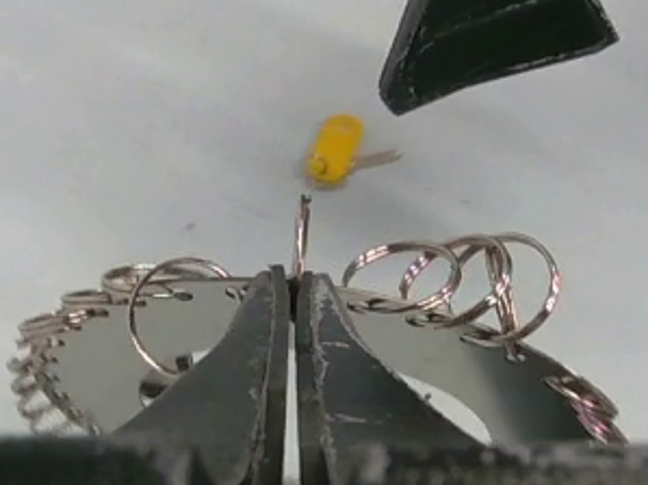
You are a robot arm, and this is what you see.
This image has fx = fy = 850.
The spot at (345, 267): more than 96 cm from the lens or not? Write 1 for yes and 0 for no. 0
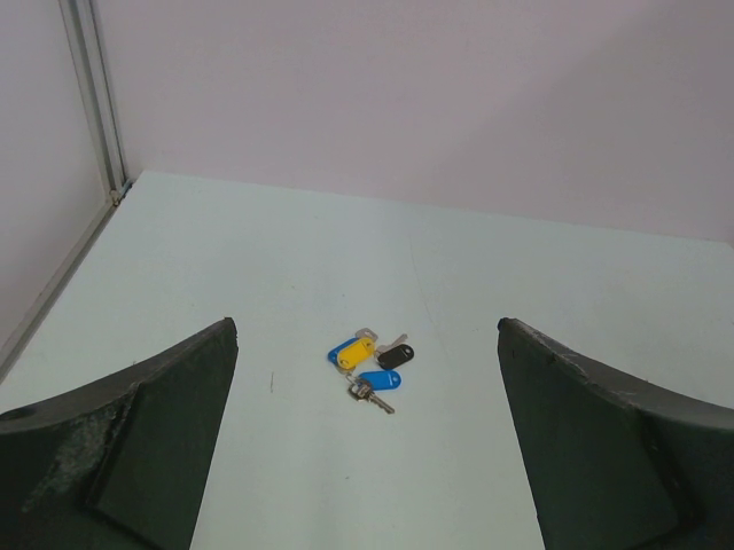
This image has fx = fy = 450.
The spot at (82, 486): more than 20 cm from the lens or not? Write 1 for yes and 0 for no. 0
